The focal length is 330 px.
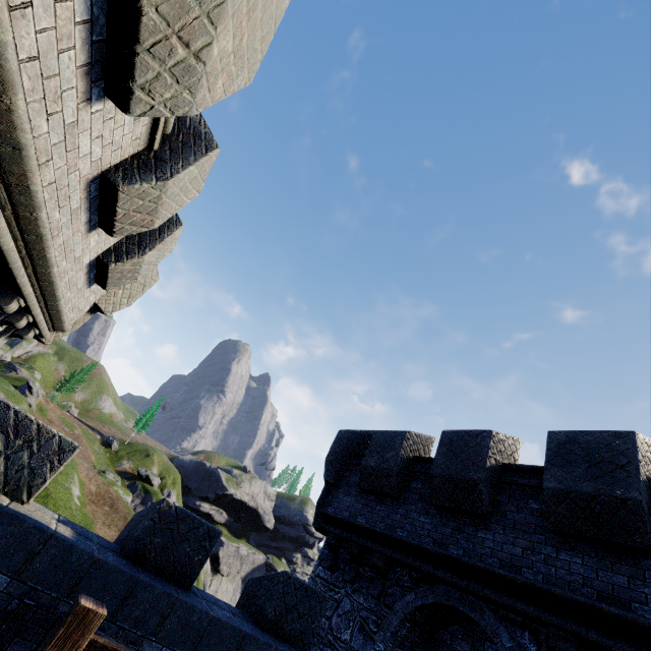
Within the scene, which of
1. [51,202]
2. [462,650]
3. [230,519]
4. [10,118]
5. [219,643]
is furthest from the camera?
[230,519]

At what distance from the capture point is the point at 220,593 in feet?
208

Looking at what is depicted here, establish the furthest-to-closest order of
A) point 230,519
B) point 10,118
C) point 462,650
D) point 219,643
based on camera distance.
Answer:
point 230,519
point 462,650
point 219,643
point 10,118

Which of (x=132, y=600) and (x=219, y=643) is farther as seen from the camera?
(x=219, y=643)

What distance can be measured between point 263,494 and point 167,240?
273 feet

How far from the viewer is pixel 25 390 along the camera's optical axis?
4516 cm

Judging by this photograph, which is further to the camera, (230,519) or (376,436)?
(230,519)

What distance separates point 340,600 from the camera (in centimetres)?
841

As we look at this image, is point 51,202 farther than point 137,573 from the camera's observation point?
No

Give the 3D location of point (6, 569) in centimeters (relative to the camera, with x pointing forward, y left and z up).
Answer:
(418, 409, -313)

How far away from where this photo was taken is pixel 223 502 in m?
69.7

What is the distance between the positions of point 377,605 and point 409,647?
0.93 meters

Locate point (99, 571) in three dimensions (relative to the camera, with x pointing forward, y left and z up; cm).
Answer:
(467, 325, -352)

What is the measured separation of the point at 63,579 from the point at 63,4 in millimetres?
6330

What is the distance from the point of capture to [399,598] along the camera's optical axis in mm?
7391

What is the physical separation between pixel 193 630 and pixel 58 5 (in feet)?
24.7

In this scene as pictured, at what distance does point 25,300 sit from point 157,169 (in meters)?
3.23

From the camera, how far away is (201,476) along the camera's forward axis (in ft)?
230

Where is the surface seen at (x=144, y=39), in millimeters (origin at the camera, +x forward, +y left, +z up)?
(2568, 1425, 2259)

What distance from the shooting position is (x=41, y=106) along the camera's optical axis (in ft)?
8.74

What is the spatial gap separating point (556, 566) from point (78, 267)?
966 cm

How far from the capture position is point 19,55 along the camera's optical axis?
7.30 feet

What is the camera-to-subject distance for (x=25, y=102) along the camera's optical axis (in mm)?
2527
